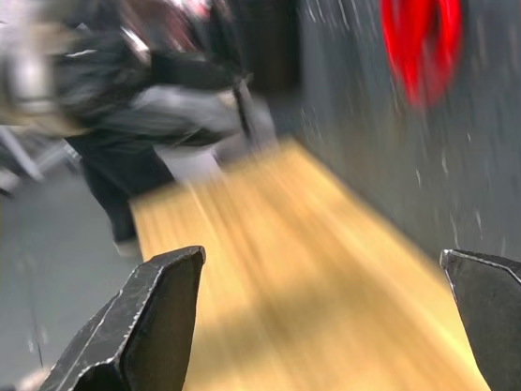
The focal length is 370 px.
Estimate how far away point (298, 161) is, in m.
0.595
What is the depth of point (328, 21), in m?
0.389
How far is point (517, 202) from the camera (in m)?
0.266
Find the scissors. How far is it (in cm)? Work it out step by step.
Location: (422, 39)
Opposite edges: (386, 49), (459, 49)
Size in the image = 459 - 386 = 73 px
Actual size ~ 5.3 cm
Distance from the camera = focal length * actual size / size in the image = 370 * 5.3 / 73 = 26.9 cm
